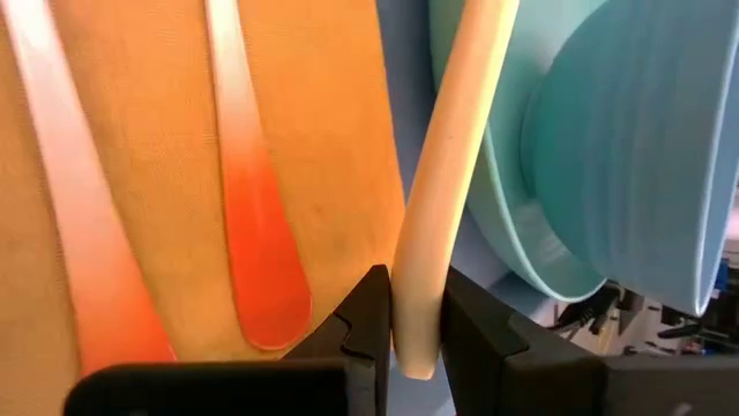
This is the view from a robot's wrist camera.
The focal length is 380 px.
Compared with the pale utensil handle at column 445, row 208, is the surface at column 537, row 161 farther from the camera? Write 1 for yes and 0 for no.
1
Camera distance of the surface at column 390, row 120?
12.7 centimetres
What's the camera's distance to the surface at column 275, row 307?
10.3 centimetres
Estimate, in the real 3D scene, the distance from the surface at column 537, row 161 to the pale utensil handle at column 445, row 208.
10.6 centimetres
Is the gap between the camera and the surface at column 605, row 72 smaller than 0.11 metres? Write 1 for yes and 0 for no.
0
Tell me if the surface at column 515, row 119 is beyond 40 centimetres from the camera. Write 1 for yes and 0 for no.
0
